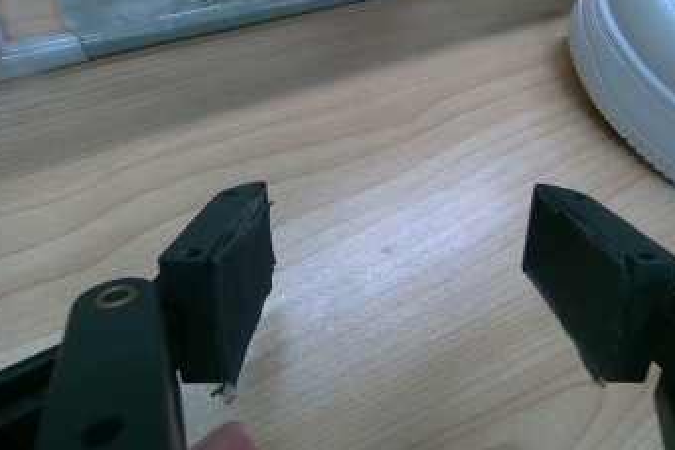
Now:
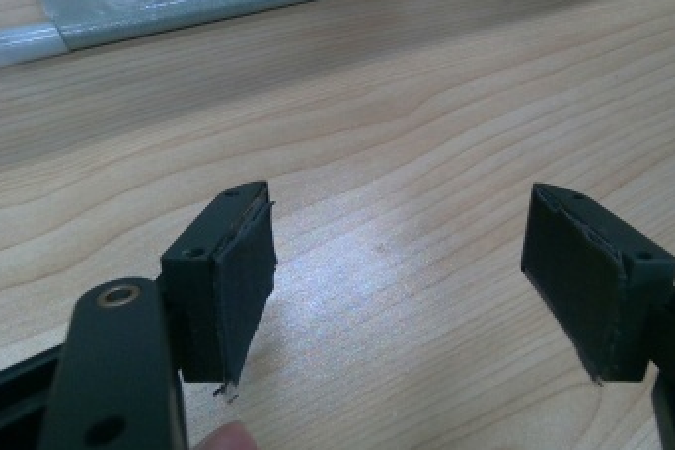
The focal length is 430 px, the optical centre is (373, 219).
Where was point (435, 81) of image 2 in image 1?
[440, 88]
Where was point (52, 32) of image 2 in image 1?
[72, 42]
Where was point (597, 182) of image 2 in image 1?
[599, 186]
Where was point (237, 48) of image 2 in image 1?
[249, 56]
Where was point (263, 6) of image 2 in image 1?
[273, 16]
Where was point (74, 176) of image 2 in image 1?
[93, 179]
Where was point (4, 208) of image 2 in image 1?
[28, 209]
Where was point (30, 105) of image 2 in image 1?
[51, 111]
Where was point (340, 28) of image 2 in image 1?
[348, 36]
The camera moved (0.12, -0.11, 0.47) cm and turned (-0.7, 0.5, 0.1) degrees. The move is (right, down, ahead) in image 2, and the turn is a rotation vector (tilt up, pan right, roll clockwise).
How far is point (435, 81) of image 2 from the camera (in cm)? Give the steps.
In image 1: (440, 88)
Lens distortion: small
Without the rotation = (440, 88) rotated by (0.7, -0.5, -0.1) degrees = (436, 82)
Disparity in x = 436 − 435 = 1 px, too small to triangulate
Depth by eye ≈ 19.2 cm
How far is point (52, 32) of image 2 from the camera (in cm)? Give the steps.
In image 1: (72, 42)
Lens distortion: small
Without the rotation = (72, 42) rotated by (0.7, -0.5, -0.1) degrees = (64, 35)
Disparity in x = 64 − 52 = 12 px
Pixels from centre = 64 − 373 = -309 px
Depth = (focal length × move right − pixels from centre × move ahead) / disparity = (430 × 0.12 − (-309) × 0.47) / 12 = (51.6 − (-145.23)) / 12 = 196.83 / 12 = 16.4 cm
